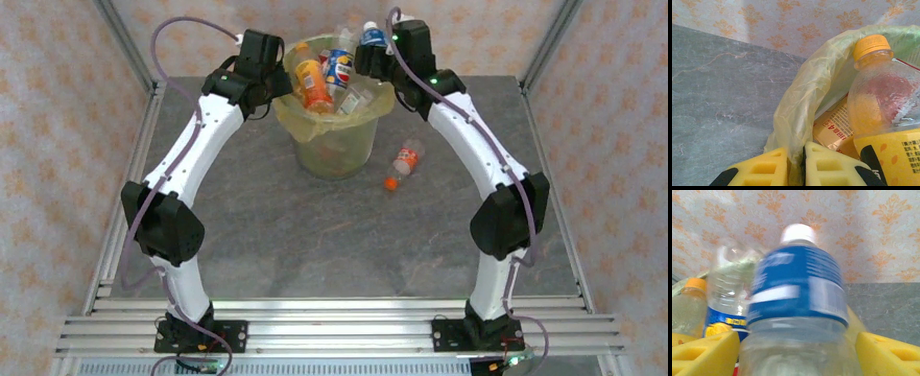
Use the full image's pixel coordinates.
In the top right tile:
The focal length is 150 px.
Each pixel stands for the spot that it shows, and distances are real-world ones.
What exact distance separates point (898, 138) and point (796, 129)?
0.058 metres

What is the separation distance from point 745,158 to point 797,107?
28.7cm

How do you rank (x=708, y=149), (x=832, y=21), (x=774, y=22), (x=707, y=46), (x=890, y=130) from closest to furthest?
(x=890, y=130)
(x=708, y=149)
(x=832, y=21)
(x=774, y=22)
(x=707, y=46)

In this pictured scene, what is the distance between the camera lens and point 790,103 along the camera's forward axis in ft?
0.323

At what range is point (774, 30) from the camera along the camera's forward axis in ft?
1.261

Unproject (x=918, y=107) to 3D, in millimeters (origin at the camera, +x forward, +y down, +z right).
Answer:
(88, 8, 73)

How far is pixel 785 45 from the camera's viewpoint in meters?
0.427

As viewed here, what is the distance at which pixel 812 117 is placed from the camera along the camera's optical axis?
9.8cm

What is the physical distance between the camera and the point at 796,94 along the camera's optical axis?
101mm

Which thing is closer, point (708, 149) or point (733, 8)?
point (708, 149)

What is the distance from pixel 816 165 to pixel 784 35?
0.377 m

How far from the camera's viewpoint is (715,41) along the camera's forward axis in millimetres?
415

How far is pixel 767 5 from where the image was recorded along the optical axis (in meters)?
0.326

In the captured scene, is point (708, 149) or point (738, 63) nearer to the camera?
point (708, 149)

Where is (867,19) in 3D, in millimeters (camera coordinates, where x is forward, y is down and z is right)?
(323, -159, 158)

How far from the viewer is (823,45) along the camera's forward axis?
11.8 centimetres

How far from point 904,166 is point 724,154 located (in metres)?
0.329
